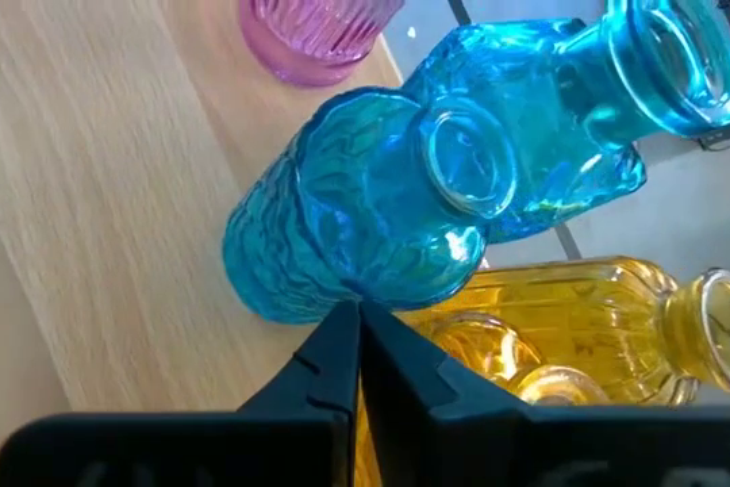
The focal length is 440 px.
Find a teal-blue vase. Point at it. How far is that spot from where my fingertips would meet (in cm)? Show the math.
Where the fingertips would meet: pixel (363, 318), depth ≈ 10.9 cm
Teal-blue vase: pixel (434, 168), depth ≈ 9.8 cm
Ahead = object depth - fingertip depth = 9.8 - 10.9 = -1.1 cm
Right of the fingertips ≈ 1.5 cm
Down from the fingertips ≈ -3.5 cm
Distance = sqrt(ahead^2 + right^2 + down^2) = sqrt((-1.1)^2 + 1.5^2 + (-3.5)^2) = 4.0 cm
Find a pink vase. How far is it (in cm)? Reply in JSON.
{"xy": [310, 35], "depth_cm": 18.7}
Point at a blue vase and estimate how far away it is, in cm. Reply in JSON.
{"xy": [364, 214], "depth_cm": 11.0}
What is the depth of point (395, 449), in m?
0.077
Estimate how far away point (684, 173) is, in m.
2.092
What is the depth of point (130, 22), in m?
0.183
